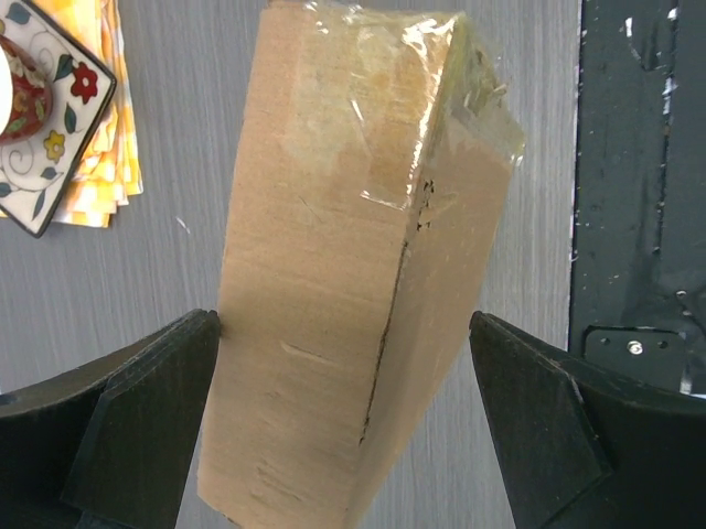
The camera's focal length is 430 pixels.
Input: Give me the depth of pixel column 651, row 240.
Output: 333 millimeters
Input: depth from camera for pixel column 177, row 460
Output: 113 millimeters
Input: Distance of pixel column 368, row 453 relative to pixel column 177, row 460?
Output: 65 millimeters
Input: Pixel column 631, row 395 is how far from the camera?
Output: 76 millimeters
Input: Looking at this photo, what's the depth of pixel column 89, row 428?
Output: 75 millimeters
